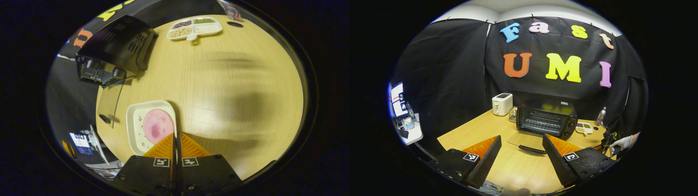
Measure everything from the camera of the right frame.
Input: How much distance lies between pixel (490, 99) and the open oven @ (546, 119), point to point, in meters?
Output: 0.707
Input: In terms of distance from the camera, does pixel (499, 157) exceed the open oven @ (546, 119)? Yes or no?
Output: No
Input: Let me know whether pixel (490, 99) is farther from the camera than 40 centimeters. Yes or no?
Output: Yes
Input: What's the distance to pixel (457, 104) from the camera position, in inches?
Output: 28.0
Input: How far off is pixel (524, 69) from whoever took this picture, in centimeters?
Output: 78.1
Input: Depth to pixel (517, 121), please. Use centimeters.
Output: 49.1
